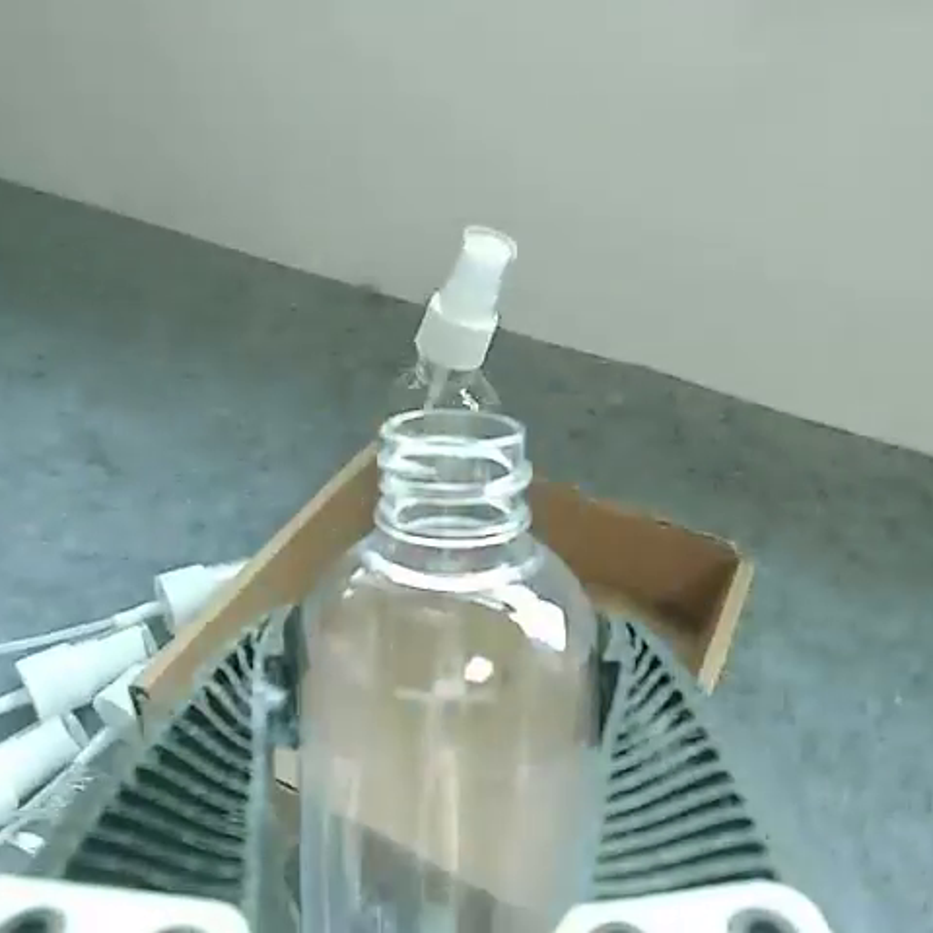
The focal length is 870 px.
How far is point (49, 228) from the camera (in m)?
0.534
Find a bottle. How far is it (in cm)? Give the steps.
Position in the image: (448, 671)
Edge pixels: (300, 673), (595, 670)
Apparent size = sqrt((595 - 300)**2 + (673 - 670)**2) = 295 px
True size ~ 3.9 cm
Depth = focal length * true size / apparent size = 870 * 3.9 / 295 = 11.5 cm
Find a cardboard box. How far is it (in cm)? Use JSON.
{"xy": [677, 578], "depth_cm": 33.7}
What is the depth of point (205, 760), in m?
0.095
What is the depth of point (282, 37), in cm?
44.8
